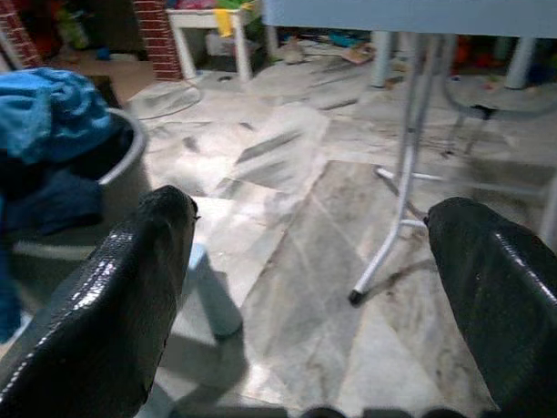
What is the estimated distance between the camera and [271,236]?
45.94 inches

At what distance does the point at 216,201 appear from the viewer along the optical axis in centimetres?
132.5

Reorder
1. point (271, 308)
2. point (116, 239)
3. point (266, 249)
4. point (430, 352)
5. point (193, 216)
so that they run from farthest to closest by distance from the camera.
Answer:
point (266, 249), point (271, 308), point (430, 352), point (193, 216), point (116, 239)

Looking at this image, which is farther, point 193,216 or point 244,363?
point 244,363

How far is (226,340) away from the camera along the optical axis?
924 mm

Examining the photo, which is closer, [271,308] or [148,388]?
[148,388]

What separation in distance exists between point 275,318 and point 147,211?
36.19 inches

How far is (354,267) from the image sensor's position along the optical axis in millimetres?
1036

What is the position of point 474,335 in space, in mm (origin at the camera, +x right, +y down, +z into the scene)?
(43, 28, 80)

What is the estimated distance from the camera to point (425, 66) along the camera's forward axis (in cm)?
79.5

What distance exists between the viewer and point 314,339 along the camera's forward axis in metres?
0.895

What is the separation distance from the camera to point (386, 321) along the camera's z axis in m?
0.903

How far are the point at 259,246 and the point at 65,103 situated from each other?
2.502ft

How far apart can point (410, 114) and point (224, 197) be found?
0.727 meters

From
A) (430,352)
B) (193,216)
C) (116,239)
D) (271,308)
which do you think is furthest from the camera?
(271,308)

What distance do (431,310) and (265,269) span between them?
1.512 feet

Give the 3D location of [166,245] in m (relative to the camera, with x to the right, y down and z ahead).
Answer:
(-0.024, 0.008, 0.077)

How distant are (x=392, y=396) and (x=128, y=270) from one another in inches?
33.87

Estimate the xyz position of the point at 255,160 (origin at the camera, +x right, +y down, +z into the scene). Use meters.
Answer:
(-0.095, -0.198, 1.492)

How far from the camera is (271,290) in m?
1.014

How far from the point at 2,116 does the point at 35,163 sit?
0.057m

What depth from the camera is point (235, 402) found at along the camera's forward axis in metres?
0.814

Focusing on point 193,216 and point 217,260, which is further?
point 217,260
